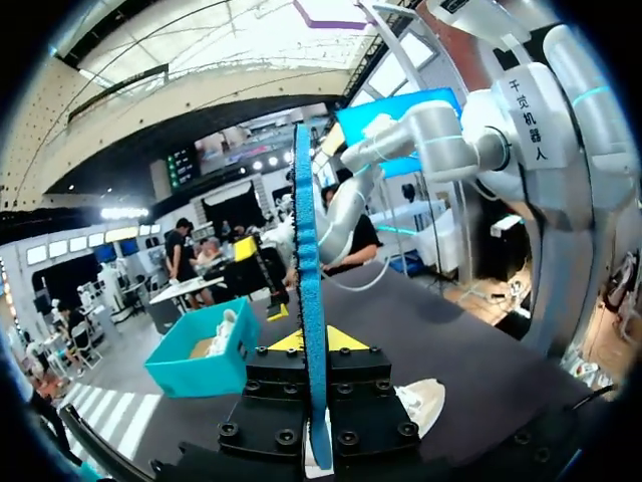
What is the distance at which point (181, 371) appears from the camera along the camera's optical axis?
1.296ft

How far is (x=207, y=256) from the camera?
3.277 m

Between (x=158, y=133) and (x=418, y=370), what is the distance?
6.643 m

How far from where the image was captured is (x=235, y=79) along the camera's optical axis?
382.7 cm

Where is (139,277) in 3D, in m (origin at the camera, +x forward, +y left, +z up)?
(4.220, 4.887, -0.862)

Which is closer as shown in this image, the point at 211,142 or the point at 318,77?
the point at 318,77

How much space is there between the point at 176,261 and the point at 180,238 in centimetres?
36.2

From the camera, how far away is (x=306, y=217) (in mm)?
71

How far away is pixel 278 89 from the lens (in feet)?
14.335

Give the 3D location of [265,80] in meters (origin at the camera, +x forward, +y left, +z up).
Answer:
(4.076, 1.366, 4.204)

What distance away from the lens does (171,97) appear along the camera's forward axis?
132.96 inches

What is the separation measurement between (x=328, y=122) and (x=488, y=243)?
5604 millimetres

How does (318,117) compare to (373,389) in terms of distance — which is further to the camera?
(318,117)

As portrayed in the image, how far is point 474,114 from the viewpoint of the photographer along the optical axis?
393mm

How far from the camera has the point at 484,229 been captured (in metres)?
1.561

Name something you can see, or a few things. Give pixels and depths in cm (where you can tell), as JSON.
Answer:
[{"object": "shoe", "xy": [421, 401], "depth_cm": 23.0}, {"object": "insole", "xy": [306, 252]}]

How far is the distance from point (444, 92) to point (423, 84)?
338 mm

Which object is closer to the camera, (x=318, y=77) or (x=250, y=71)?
(x=250, y=71)
